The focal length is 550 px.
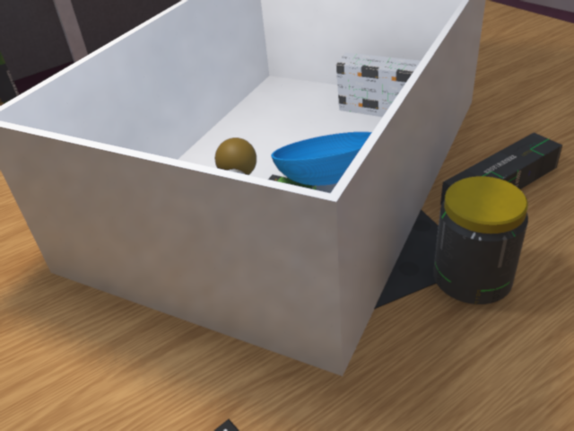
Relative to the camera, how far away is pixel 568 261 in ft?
2.12

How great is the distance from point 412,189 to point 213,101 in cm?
42.8

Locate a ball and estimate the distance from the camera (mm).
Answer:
[236,155], 692 mm

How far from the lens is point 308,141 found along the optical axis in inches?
32.11

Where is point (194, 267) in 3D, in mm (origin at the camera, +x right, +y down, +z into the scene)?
(-93, 52, 554)

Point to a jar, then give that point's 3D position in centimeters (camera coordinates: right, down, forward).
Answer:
(480, 239), at (19.0, 2.3, 54.4)

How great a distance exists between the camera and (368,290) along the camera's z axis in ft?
1.87

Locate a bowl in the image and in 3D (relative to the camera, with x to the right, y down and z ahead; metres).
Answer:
[319, 166], at (0.040, -0.060, 0.684)

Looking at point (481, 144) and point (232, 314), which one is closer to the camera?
point (232, 314)

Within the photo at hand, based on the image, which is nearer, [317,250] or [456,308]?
[317,250]

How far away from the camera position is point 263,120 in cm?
96.4

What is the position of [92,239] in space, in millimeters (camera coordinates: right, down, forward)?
(-214, 26, 611)

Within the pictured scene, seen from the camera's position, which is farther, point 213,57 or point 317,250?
point 213,57

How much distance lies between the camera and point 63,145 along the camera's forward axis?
53.0cm

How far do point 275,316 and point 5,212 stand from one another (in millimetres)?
503

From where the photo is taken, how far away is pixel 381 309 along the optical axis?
61.6cm

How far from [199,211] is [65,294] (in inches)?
11.05

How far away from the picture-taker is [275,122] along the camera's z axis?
0.96m

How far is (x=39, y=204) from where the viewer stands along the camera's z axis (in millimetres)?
617

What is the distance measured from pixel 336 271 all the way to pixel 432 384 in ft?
0.56
